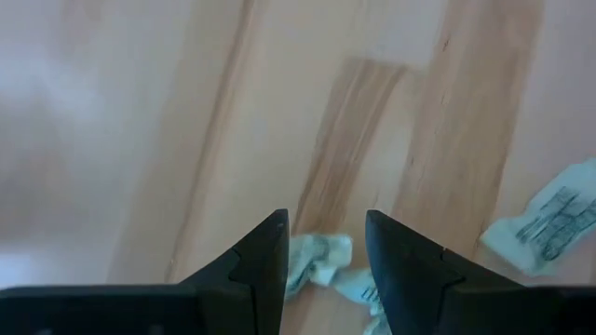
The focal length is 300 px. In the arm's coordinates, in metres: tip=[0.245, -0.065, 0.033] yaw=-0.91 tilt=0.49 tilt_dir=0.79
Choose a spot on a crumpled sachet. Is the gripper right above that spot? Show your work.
Crumpled sachet: pixel (317, 263)
Where the gripper would land: (327, 220)
Offset right in the image ≈ -0.005 m
Offset up in the image ≈ -0.019 m
Image right, in the arm's axes = (cos(yaw), sin(yaw)) = (cos(-0.91), sin(-0.91)) = (0.614, -0.790)
Image up, in the arm's axes = (-sin(yaw), cos(yaw)) = (0.790, 0.614)
Move = offset right × image right + offset up × image up = -0.005 × (0.614, -0.790) + (-0.019) × (0.790, 0.614) = (-0.018, -0.008) m
Goal = tip + move = (0.245, -0.065) + (-0.018, -0.008) = (0.227, -0.073) m
Length of the move = √((-0.018)² + (-0.008)²) = 0.01970 m
Lined up (within 0.02 m)? 0.01970 < 0.02, so yes
